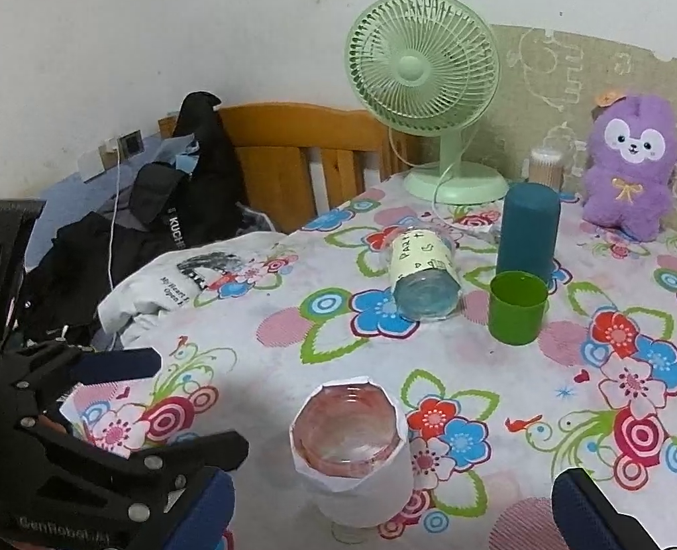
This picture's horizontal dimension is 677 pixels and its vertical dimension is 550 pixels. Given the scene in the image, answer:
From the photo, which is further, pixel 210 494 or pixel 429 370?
pixel 429 370

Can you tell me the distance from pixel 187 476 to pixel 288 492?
131 mm

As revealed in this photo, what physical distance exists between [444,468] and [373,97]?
0.496 meters

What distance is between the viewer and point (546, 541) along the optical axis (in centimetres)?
18.1

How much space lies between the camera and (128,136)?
125.2 centimetres

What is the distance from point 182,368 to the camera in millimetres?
369

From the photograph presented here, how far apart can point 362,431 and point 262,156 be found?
962 millimetres

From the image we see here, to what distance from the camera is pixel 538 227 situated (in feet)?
1.127

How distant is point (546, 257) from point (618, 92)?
36.2 centimetres

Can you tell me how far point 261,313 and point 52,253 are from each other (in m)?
0.926

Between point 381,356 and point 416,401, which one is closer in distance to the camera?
point 416,401

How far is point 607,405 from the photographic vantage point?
0.844 ft

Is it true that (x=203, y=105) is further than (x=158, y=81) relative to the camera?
No

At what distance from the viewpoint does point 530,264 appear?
366 millimetres

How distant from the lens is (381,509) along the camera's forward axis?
20.1 cm

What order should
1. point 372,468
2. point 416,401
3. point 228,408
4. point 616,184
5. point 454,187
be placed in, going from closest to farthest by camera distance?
1. point 372,468
2. point 416,401
3. point 228,408
4. point 616,184
5. point 454,187

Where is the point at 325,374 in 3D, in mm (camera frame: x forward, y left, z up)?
(335, 11, -82)

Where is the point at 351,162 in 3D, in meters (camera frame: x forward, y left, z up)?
(0.867, -0.023, 0.246)

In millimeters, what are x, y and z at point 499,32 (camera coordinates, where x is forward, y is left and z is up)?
(564, -245, 426)

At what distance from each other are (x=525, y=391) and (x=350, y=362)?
0.488ft

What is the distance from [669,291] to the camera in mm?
366

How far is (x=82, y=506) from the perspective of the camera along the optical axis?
0.101 meters

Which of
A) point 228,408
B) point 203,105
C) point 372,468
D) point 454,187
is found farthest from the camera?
point 203,105
